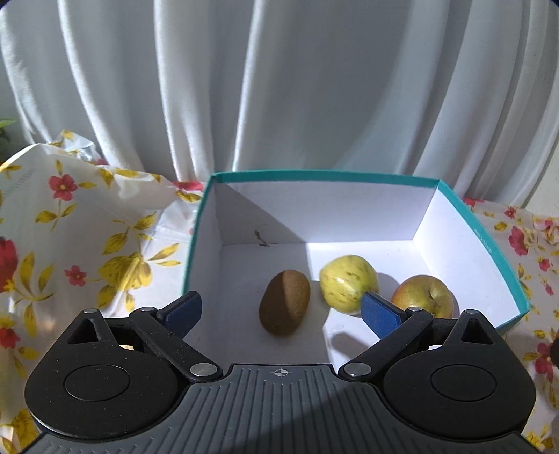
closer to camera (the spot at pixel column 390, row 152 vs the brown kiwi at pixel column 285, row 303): The brown kiwi at pixel column 285, row 303.
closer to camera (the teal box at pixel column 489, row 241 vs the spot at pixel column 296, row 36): The teal box at pixel column 489, row 241.
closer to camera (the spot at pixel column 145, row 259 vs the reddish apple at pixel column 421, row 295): The reddish apple at pixel column 421, row 295.
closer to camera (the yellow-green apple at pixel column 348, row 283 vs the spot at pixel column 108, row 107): The yellow-green apple at pixel column 348, row 283.
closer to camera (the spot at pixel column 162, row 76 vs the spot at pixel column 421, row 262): The spot at pixel column 162, row 76.
